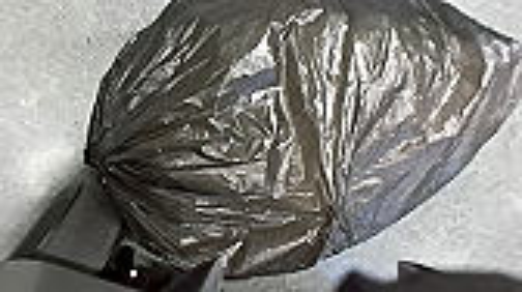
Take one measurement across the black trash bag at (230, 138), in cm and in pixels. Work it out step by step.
True size ≈ 33.0 cm
Edges: (91, 138), (486, 138)
Size in the image = 486 − 91 = 395 px
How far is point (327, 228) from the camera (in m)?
0.208
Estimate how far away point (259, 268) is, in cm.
23.1
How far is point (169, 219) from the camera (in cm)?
22.4
